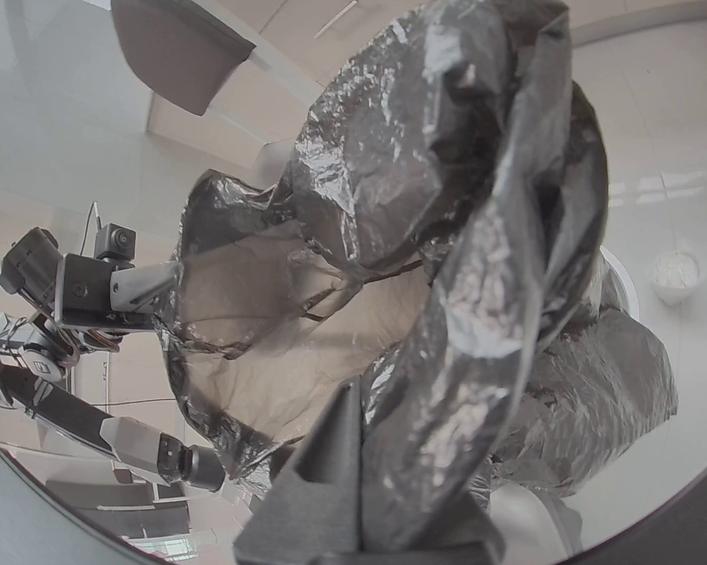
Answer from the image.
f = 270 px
Seen from the camera, the point at (215, 24) lies at a depth of 18.8 cm.
Comparing the point at (186, 87) and the point at (226, 219), the smaller distance from the camera belongs to the point at (226, 219).
Of the point at (248, 34) and the point at (212, 124), the one in front from the camera's view is the point at (248, 34).
The depth of the point at (164, 155) is 101.9 cm.
Seen from the camera, the point at (197, 288) lies at a depth of 15.5 cm.
The distance separating the point at (212, 124) and the point at (186, 87) is roughly 71.4 cm.
